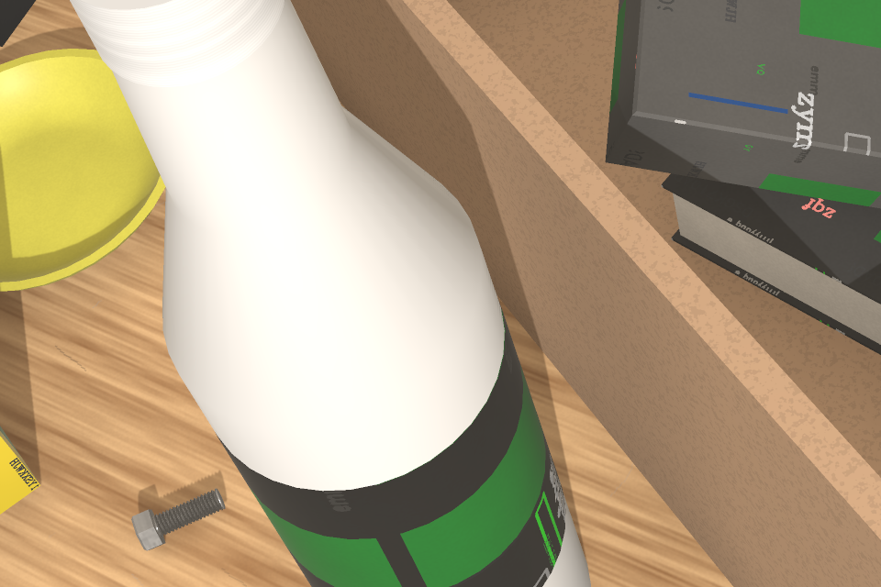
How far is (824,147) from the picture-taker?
43.1 centimetres

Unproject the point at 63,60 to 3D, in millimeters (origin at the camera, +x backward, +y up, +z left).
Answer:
(-565, 69, 112)

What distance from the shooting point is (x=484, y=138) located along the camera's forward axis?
1.354 feet

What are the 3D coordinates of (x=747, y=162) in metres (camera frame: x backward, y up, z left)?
(-0.442, 0.030, -0.071)

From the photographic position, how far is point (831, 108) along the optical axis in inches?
17.07

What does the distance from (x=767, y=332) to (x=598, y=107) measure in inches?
3.47

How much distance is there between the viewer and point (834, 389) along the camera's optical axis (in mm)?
467

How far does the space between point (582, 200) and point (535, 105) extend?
26 millimetres

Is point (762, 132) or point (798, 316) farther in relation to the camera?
point (798, 316)

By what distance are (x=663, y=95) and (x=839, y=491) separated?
131 mm

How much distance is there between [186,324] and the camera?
1.082 feet

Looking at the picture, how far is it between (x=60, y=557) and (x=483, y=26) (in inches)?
7.63

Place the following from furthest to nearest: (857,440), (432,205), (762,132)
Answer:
(857,440), (762,132), (432,205)

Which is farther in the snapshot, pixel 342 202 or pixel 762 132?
pixel 762 132

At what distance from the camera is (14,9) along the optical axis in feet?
1.953

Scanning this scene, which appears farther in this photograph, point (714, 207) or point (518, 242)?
point (714, 207)

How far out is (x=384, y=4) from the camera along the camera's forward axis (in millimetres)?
425

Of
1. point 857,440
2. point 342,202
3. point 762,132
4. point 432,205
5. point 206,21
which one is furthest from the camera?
point 857,440

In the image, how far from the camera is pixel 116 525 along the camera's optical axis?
492 mm

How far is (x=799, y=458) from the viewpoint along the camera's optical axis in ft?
1.093

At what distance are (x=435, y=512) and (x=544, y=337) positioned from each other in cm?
12.4

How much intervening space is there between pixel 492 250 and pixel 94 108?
5.99 inches

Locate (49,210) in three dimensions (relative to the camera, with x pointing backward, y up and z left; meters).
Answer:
(-0.550, 0.024, 0.113)
